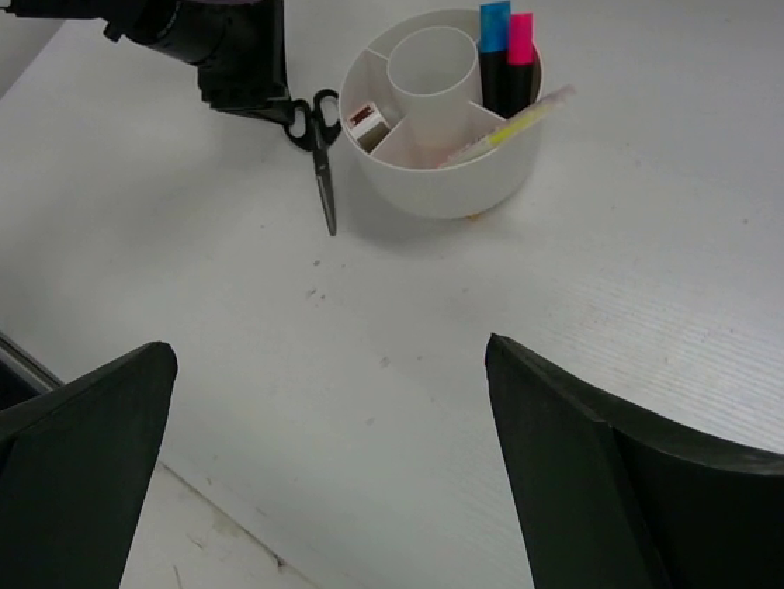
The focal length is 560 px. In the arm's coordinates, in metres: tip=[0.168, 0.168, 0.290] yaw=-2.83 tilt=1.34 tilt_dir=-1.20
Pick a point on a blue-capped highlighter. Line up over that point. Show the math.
Blue-capped highlighter: pixel (493, 14)
Going straight down, the gripper lands at: (453, 474)
Error right in the picture ≈ 0.071 m
Error up in the picture ≈ 0.292 m
Picture right, in the arm's axes = (cos(yaw), sin(yaw)) = (cos(-2.83), sin(-2.83)) = (-0.952, -0.307)
Picture up, in the arm's axes = (-sin(yaw), cos(yaw)) = (0.307, -0.952)
Move = error right × picture right + error up × picture up = 0.071 × (-0.952, -0.307) + 0.292 × (0.307, -0.952) = (0.022, -0.300) m
New position = tip + move = (0.168, 0.168) + (0.022, -0.300) = (0.190, -0.132) m
Length of the move = √(0.022² + (-0.300)²) = 0.301 m
Lined up before the move (within 0.02 m)? 0.301 ≥ 0.02, so no
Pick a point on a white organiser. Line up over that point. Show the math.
White organiser: pixel (399, 166)
Going straight down, the gripper lands at: (453, 474)
Error right in the picture ≈ -0.011 m
Error up in the picture ≈ 0.208 m
Picture right, in the arm's axes = (cos(yaw), sin(yaw)) = (cos(-2.83), sin(-2.83)) = (-0.952, -0.307)
Picture up, in the arm's axes = (-sin(yaw), cos(yaw)) = (0.307, -0.952)
Move = error right × picture right + error up × picture up = -0.011 × (-0.952, -0.307) + 0.208 × (0.307, -0.952) = (0.074, -0.195) m
New position = tip + move = (0.168, 0.168) + (0.074, -0.195) = (0.242, -0.027) m
Length of the move = √(0.074² + (-0.195)²) = 0.209 m
Lined up before the move (within 0.02 m)? 0.209 ≥ 0.02, so no
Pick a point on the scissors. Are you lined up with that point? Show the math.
Scissors: pixel (319, 135)
Going straight down, the gripper lands at: (453, 474)
Error right in the picture ≈ -0.095 m
Error up in the picture ≈ 0.308 m
Picture right, in the arm's axes = (cos(yaw), sin(yaw)) = (cos(-2.83), sin(-2.83)) = (-0.952, -0.307)
Picture up, in the arm's axes = (-sin(yaw), cos(yaw)) = (0.307, -0.952)
Move = error right × picture right + error up × picture up = -0.095 × (-0.952, -0.307) + 0.308 × (0.307, -0.952) = (0.185, -0.264) m
New position = tip + move = (0.168, 0.168) + (0.185, -0.264) = (0.353, -0.096) m
Length of the move = √(0.185² + (-0.264)²) = 0.322 m
Lined up (within 0.02 m)? 0.322 ≥ 0.02, so no
